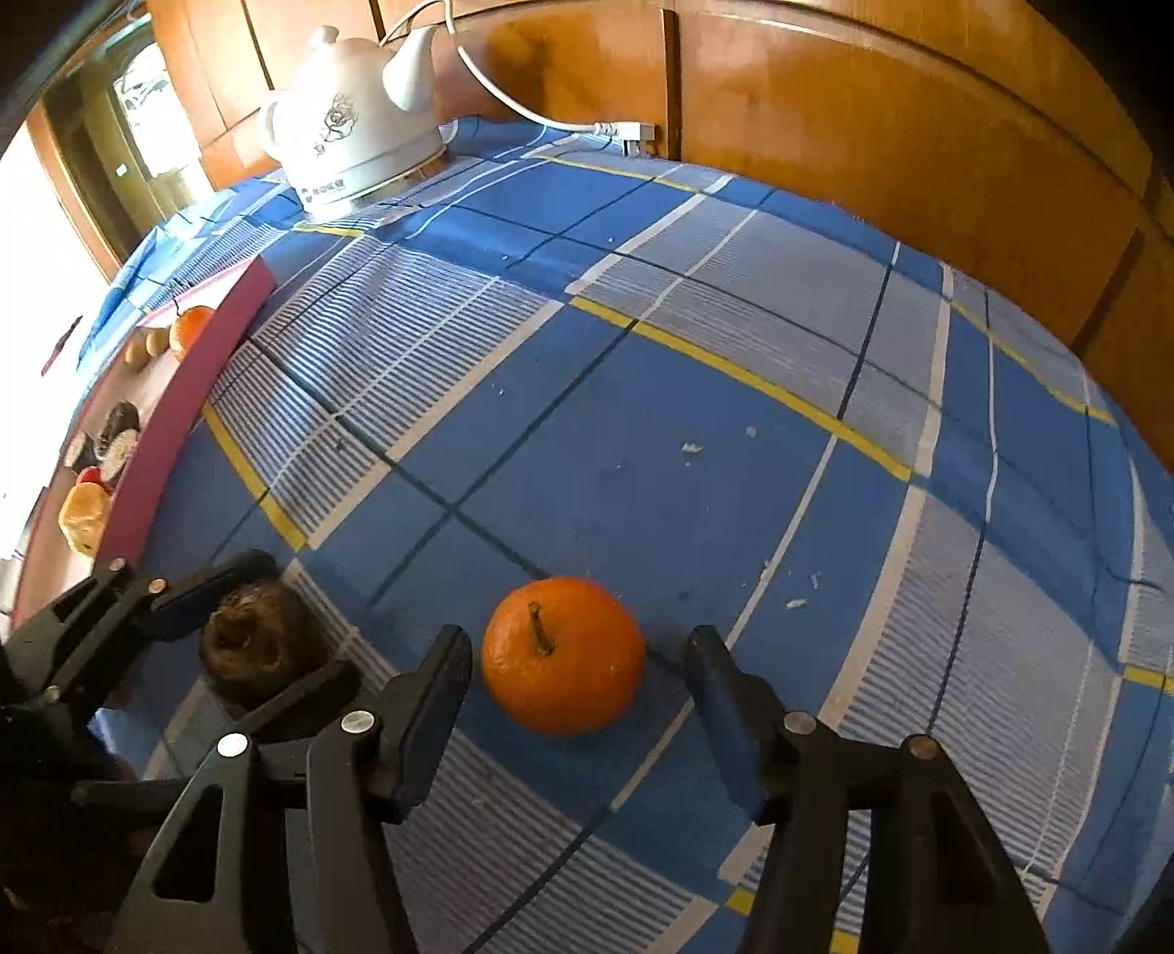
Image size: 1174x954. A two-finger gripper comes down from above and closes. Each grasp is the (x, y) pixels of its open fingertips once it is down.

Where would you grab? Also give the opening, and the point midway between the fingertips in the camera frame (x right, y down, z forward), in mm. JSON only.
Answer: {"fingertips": [[470, 724], [659, 597]], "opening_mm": 61, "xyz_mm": [-3, 40, 114]}

